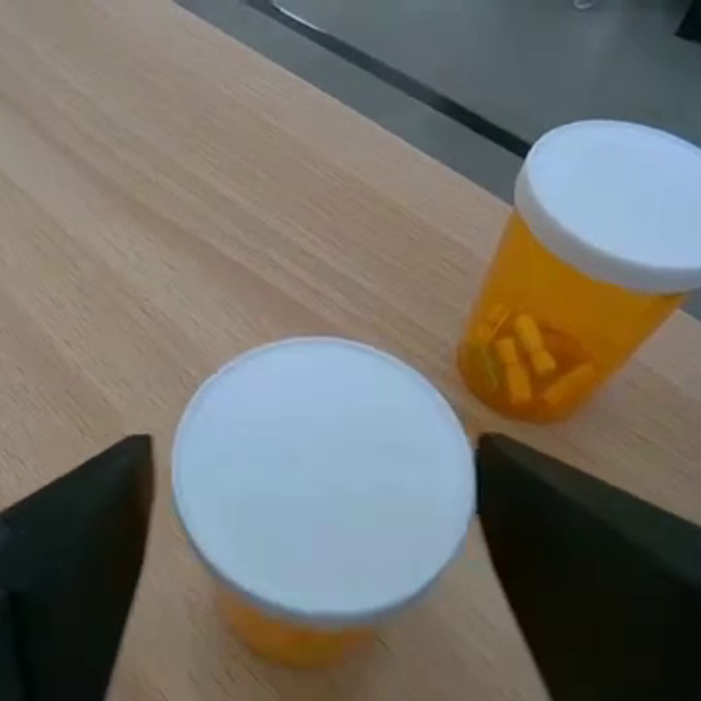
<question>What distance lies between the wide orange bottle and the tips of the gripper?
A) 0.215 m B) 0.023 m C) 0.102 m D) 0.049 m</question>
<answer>B)</answer>
